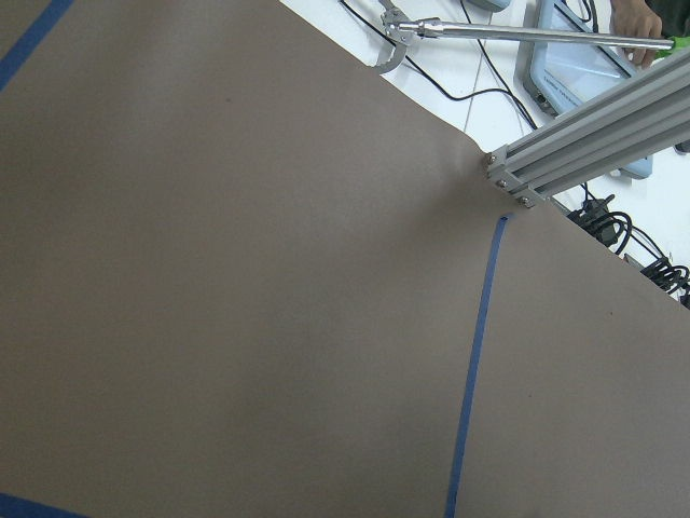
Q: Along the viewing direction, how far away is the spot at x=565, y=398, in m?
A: 0.482 meters
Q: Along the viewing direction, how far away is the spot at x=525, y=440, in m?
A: 0.441 meters
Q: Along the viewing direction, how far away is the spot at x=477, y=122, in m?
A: 0.689 meters
